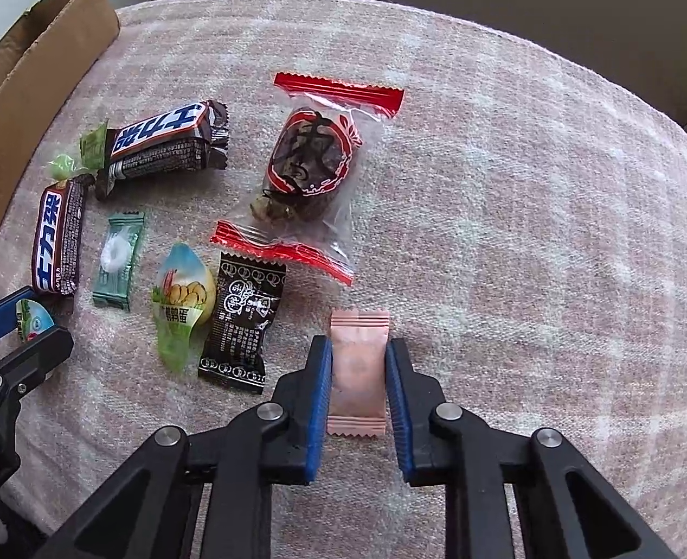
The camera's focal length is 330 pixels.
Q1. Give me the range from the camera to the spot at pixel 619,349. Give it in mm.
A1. roughly 122 mm

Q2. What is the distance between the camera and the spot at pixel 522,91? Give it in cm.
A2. roughly 15.1 cm

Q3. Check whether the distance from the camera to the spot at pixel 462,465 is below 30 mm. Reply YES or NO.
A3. NO

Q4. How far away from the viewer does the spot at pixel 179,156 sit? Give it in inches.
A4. roughly 5.0 in

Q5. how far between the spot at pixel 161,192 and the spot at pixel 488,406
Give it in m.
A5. roughly 0.177 m

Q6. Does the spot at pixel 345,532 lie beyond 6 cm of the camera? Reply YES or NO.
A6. YES

